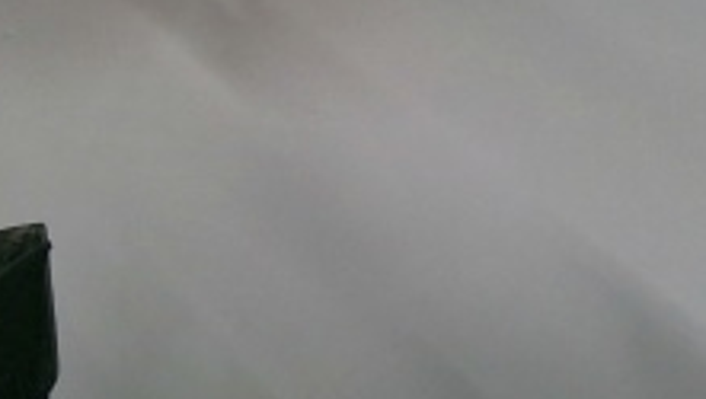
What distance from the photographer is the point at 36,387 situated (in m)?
0.080

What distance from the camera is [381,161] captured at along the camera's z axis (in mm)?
158

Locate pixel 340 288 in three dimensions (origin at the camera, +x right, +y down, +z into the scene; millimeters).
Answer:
(-3, 18, 138)

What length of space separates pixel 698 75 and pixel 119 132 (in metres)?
0.144

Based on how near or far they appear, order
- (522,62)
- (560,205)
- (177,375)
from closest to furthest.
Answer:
(177,375)
(560,205)
(522,62)

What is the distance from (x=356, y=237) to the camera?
146 millimetres

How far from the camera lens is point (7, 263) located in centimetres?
7.5

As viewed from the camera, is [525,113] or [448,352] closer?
[448,352]

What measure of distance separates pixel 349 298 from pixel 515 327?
0.032m

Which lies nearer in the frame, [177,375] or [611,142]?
[177,375]

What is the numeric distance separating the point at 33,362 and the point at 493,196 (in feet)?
0.337

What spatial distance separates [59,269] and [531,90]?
0.117m

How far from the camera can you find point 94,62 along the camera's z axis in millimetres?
171

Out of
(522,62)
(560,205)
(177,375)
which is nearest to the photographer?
(177,375)

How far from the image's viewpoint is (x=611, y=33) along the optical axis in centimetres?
18.7

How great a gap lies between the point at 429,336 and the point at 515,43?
0.088 meters

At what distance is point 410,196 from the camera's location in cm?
15.2

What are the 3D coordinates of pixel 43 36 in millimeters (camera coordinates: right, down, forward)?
(-80, -42, 175)

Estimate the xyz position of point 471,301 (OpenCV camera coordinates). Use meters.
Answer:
(0.023, 0.020, 0.138)

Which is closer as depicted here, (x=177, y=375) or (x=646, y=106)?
(x=177, y=375)

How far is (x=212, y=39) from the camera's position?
0.584 feet

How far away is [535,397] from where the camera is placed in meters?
0.127
